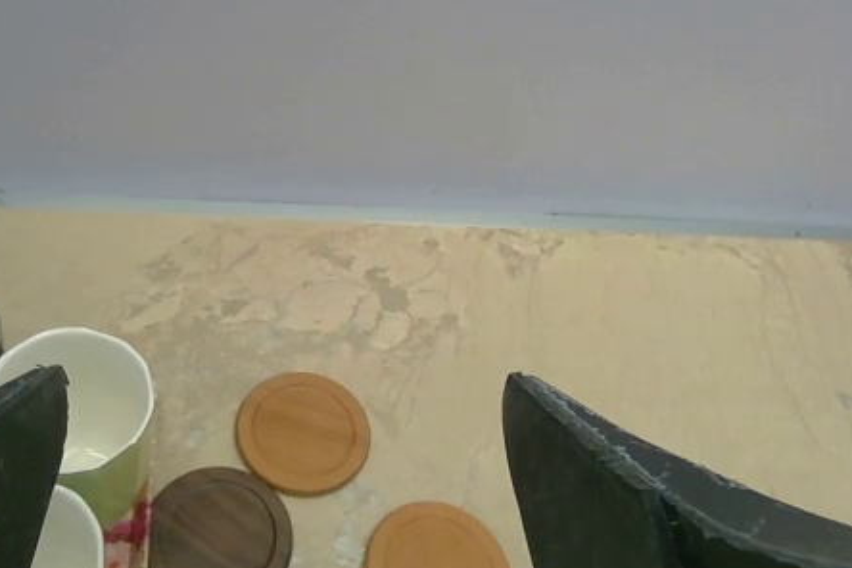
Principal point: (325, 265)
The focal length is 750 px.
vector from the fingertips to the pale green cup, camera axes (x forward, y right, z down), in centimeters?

(25.5, -10.5, 3.5)

